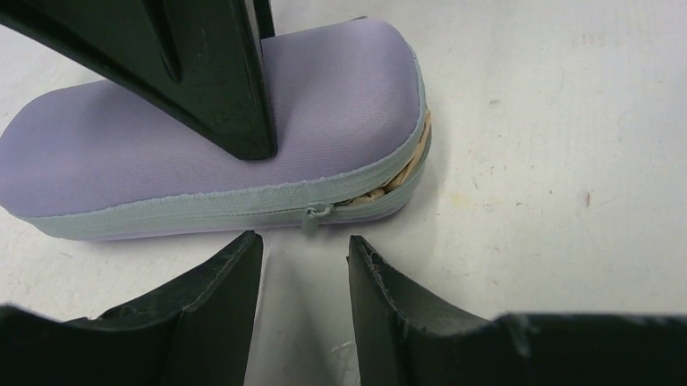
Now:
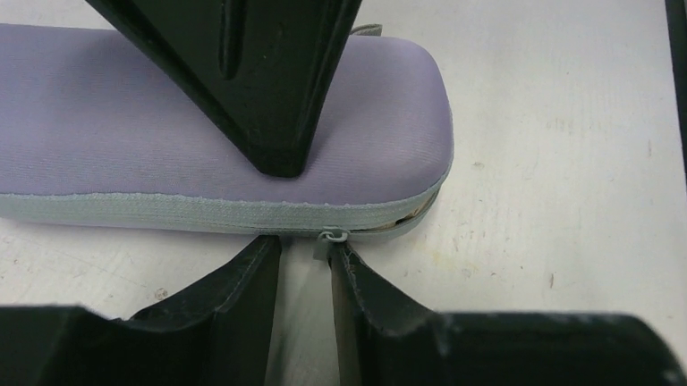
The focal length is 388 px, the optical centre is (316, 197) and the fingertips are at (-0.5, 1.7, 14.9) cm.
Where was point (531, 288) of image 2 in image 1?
[564, 210]
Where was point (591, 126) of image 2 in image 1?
[629, 31]
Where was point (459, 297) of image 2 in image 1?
[482, 231]
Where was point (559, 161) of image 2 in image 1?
[589, 77]
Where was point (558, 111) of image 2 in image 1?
[585, 26]
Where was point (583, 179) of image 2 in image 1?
[622, 88]
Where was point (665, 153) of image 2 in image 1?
out of view
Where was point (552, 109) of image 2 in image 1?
[577, 26]
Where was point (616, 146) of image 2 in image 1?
[665, 44]
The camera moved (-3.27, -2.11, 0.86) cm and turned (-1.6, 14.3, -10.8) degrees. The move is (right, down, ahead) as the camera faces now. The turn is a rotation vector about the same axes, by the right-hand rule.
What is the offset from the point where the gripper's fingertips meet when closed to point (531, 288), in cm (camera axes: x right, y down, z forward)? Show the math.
In image 1: (564, 210)
Lens distortion: small
With the camera's turn undone = (564, 210) rotated by (1.6, -14.3, 10.8) degrees = (440, 231)
Parallax in x = 440 - 531 = -91 px
Pixels from centre = 440 - 316 = 124 px
Depth = (focal length * move right - pixels from centre * move ahead) / parallax = (388 * (-3.27) - 124 * 0.86) / (-91) = (-1268.76 - 106.64) / (-91) = -1375.4 / (-91) = 15.1 cm
Right of the camera = (x - centre x) * depth / focal length = (531 - 316) * 15.1 / 388 = 8.4 cm
Down from the camera = (y - centre y) * depth / focal length = (288 - 197) * 15.1 / 388 = 3.5 cm
Offset = (right, down, depth) - fingertips = (8.4, 3.5, 15.1) - (-0.5, 1.7, 14.9) = (8.9, 1.8, 0.2) cm
Between the fingers? no
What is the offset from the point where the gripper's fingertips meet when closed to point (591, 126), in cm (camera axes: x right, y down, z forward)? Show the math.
In image 1: (629, 31)
Lens distortion: small
With the camera's turn undone = (629, 31) rotated by (1.6, -14.3, 10.8) degrees = (517, 89)
Parallax in x = 517 - 591 = -74 px
Pixels from centre = 517 - 316 = 201 px
Depth = (focal length * move right - pixels from centre * move ahead) / parallax = (388 * (-3.27) - 201 * 0.86) / (-74) = (-1268.76 - 172.86) / (-74) = -1441.62 / (-74) = 19.5 cm
Right of the camera ≈ 14.0 cm
Down from the camera ≈ -3.6 cm
Offset = (right, down, depth) - fingertips = (14.0, -3.6, 19.5) - (-0.5, 1.7, 14.9) = (14.5, -5.3, 4.6) cm
Between the fingers? no
